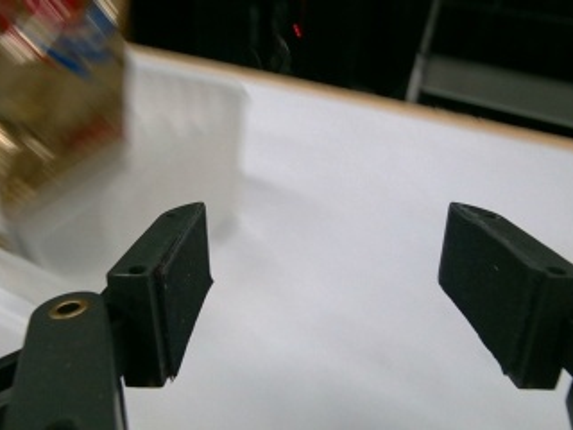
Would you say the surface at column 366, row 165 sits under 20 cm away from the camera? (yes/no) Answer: no
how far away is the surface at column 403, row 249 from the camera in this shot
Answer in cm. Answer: Around 26.6 cm.
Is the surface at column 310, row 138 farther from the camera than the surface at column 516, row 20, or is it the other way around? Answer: The surface at column 516, row 20.
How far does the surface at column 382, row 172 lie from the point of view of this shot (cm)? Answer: 34.0 cm, roughly.
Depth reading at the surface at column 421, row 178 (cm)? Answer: Looks like 33.6 cm.
